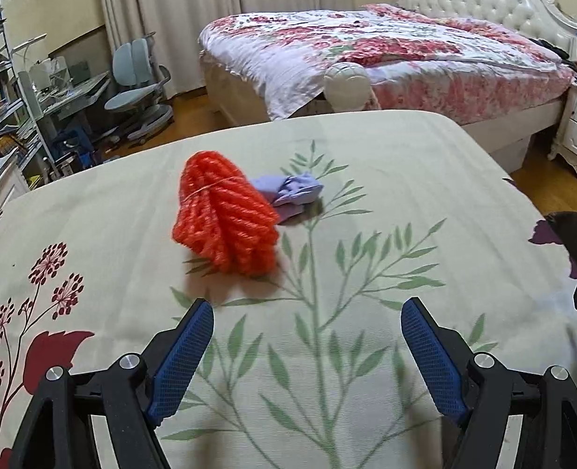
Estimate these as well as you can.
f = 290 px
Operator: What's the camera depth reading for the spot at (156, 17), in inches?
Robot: about 72.8 inches
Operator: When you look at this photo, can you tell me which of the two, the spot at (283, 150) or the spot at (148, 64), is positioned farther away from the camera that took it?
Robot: the spot at (148, 64)
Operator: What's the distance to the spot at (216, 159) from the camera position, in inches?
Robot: about 6.5 inches
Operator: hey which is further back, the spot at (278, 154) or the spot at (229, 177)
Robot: the spot at (278, 154)
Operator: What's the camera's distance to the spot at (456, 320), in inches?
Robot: about 5.2 inches
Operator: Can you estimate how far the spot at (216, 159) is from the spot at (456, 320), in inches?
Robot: about 6.5 inches
